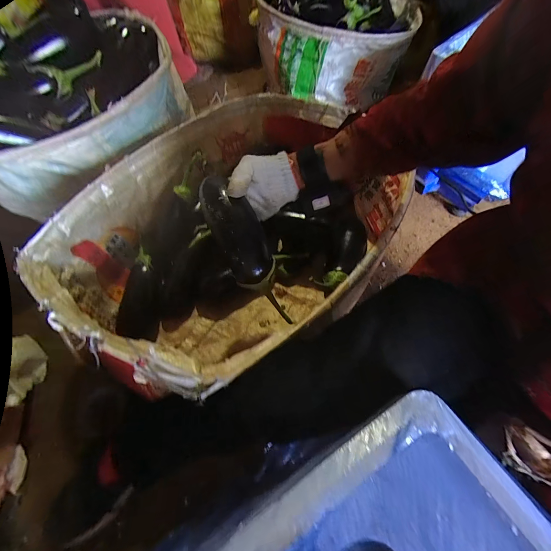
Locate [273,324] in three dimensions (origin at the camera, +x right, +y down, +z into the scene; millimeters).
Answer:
(-4, 110, 617)

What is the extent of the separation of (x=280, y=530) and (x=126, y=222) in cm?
61.2

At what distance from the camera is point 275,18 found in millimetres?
817

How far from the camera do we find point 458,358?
0.284 meters

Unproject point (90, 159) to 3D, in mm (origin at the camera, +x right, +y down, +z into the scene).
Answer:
(-402, -252, 596)

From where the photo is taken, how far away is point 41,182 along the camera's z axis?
625 millimetres

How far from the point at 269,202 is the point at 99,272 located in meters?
0.396

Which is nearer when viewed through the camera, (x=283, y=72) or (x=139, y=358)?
(x=139, y=358)

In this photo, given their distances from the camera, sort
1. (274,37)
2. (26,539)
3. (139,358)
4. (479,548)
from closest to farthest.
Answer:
1. (479,548)
2. (139,358)
3. (26,539)
4. (274,37)

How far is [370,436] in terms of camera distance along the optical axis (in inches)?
9.00

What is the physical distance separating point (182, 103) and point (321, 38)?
458 millimetres

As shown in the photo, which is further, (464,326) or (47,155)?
(47,155)

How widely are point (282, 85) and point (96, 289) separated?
86.4cm

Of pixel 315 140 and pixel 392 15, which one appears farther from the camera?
pixel 392 15

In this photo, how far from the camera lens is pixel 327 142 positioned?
384mm

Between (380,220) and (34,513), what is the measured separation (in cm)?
87.1

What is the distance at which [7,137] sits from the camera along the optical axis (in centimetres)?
52.0

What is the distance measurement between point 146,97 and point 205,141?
0.484 feet

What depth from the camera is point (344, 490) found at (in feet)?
0.688

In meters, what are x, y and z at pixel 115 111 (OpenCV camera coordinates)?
(-0.327, -0.334, 0.559)

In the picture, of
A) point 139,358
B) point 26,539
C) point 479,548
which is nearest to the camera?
point 479,548

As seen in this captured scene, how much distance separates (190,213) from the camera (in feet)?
2.181

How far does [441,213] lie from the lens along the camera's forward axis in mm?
791
